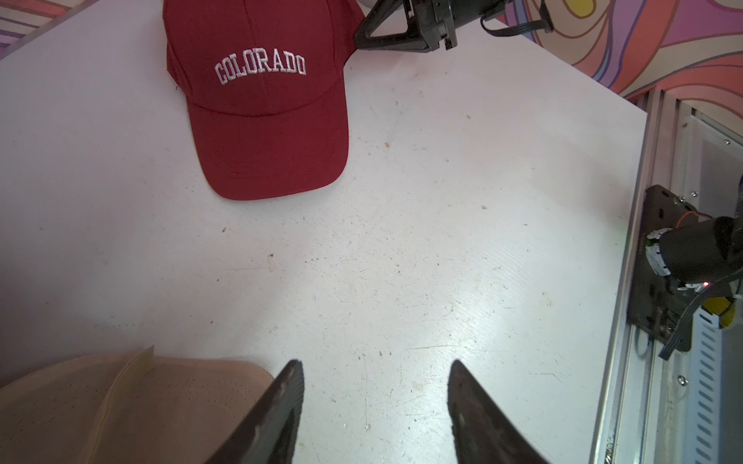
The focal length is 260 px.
Please estimate how far the cap at (256, 55) lies ahead of the gripper tips along its pointing axis. Answer: 8 inches.
Sideways adjustment for the cap at (256, 55)? Answer: 4 inches left.
